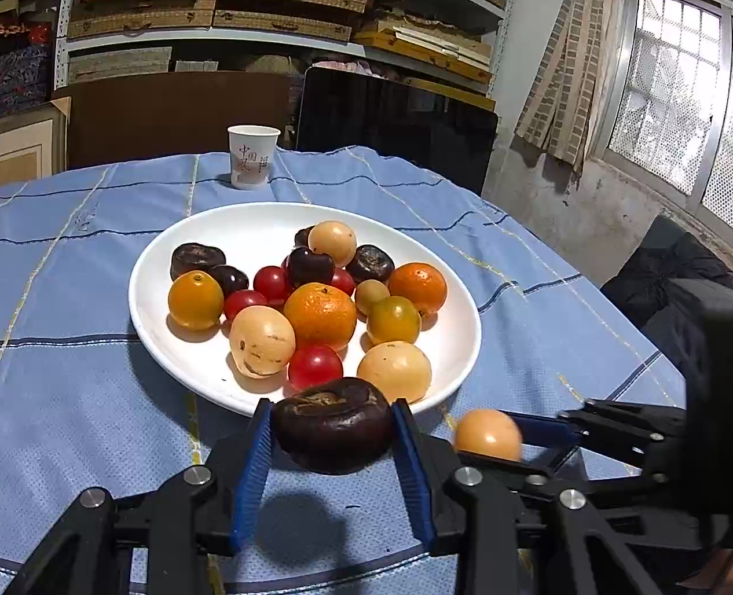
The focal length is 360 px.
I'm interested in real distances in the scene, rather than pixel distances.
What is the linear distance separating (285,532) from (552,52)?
1.864 m

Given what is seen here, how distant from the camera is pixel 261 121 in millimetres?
1169

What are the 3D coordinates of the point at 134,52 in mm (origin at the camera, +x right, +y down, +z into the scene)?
(-775, -891, 826)

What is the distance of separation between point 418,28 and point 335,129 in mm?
695

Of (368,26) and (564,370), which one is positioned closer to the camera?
(564,370)

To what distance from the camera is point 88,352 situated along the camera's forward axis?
0.182 meters

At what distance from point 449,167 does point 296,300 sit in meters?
1.583

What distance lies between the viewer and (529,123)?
4.624 ft

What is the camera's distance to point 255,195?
449 mm

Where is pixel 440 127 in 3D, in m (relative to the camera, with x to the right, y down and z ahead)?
(0.343, -0.761, 1.448)

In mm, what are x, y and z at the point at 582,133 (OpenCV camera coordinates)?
(891, -676, 1147)

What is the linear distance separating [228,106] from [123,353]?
3.931ft

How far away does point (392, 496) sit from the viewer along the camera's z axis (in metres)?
0.167

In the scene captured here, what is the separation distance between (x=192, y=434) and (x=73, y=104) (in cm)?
131.7

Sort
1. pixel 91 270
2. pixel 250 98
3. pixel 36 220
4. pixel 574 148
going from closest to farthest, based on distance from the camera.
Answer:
pixel 91 270, pixel 36 220, pixel 250 98, pixel 574 148

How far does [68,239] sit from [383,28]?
142.4 cm

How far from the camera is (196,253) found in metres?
0.246

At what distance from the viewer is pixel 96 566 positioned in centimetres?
3.8

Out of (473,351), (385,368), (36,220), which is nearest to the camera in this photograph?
(385,368)

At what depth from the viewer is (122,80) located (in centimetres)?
83.7

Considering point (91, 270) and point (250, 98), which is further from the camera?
point (250, 98)

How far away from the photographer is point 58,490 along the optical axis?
0.106 m

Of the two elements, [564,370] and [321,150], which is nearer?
[564,370]
